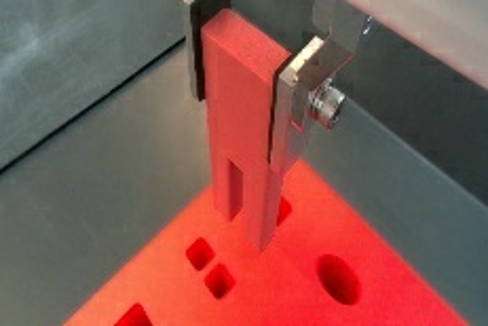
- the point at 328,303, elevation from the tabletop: 2.0in
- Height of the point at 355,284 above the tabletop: 1.7in
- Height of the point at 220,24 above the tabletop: 8.5in
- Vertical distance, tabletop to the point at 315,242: 2.0in
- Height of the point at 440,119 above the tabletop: 1.6in
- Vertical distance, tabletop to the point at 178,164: 0.0in
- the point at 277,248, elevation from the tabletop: 2.0in
